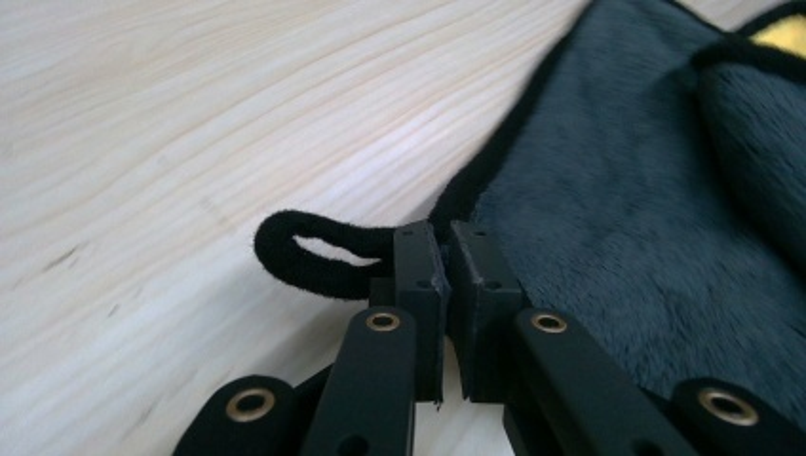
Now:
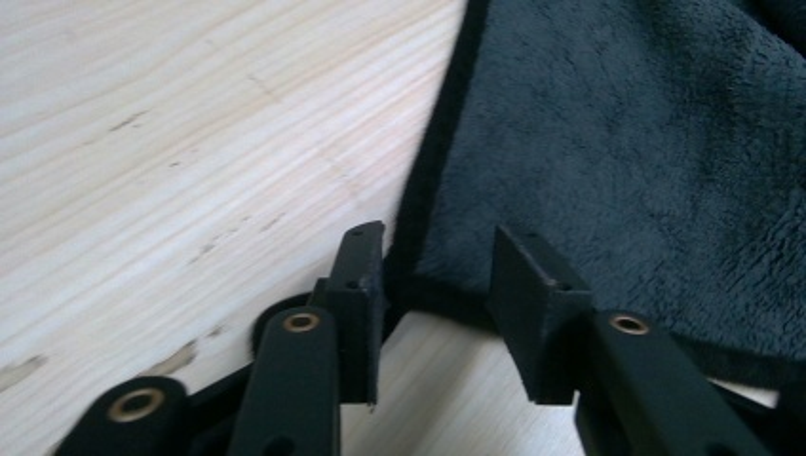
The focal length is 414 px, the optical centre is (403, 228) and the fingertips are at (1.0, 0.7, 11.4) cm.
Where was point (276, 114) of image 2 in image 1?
[229, 248]
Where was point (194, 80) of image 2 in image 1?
[143, 206]
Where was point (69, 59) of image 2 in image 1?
[2, 181]
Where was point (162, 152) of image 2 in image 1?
[99, 296]
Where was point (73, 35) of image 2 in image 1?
[9, 151]
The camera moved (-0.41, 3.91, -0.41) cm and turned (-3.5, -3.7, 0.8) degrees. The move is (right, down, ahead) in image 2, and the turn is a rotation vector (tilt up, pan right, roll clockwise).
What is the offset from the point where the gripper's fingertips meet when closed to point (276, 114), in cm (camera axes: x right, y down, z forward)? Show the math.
Match in image 1: (229, 248)
Lens distortion: small
Without the rotation = (229, 248) rotated by (3.5, 3.7, -0.8) degrees = (260, 225)
Shift in y = 225 - 114 = 111 px
Pixels from centre = 225 - 228 = -3 px
Depth = (focal length * move down - pixels from centre * move ahead) / shift = (414 * 3.91 - (-3) * (-0.41)) / 111 = (1618.74 - 1.23) / 111 = 1617.51 / 111 = 14.6 cm
Right of the camera = (x - centre x) * depth / focal length = (276 - 403) * 14.6 / 414 = -4.5 cm
Down from the camera = (y - centre y) * depth / focal length = (114 - 228) * 14.6 / 414 = -4.0 cm
From the fingertips = (right, down, depth) - fingertips = (-4.5, -4.0, 14.6) - (1.0, 0.7, 11.4) = (-5.5, -4.7, 3.2) cm
If I closed now, would that point be between the fingertips? no
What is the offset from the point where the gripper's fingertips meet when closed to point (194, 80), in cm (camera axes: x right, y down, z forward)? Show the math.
Match in image 1: (143, 206)
Lens distortion: small
Without the rotation = (143, 206) rotated by (3.5, 3.7, -0.8) degrees = (177, 185)
Shift in y = 185 - 80 = 105 px
Pixels from centre = 185 - 228 = -43 px
Depth = (focal length * move down - pixels from centre * move ahead) / shift = (414 * 3.91 - (-43) * (-0.41)) / 105 = (1618.74 - 17.63) / 105 = 1601.11 / 105 = 15.2 cm
Right of the camera = (x - centre x) * depth / focal length = (194 - 403) * 15.2 / 414 = -7.7 cm
Down from the camera = (y - centre y) * depth / focal length = (80 - 228) * 15.2 / 414 = -5.4 cm
From the fingertips = (right, down, depth) - fingertips = (-7.7, -5.4, 15.2) - (1.0, 0.7, 11.4) = (-8.7, -6.1, 3.8) cm
If I closed now, would that point be between the fingertips? no
